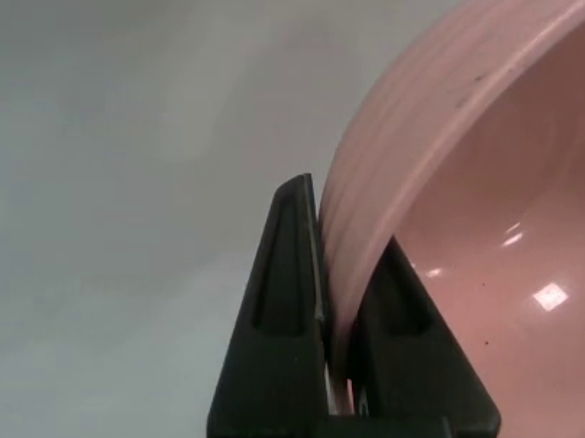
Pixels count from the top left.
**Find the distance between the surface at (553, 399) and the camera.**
0.147 meters

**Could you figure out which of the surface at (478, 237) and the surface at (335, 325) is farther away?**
the surface at (478, 237)

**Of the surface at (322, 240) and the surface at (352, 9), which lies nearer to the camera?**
the surface at (322, 240)

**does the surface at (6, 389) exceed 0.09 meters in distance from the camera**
yes

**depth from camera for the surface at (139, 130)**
0.150 meters

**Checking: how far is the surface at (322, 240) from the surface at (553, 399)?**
0.106 meters

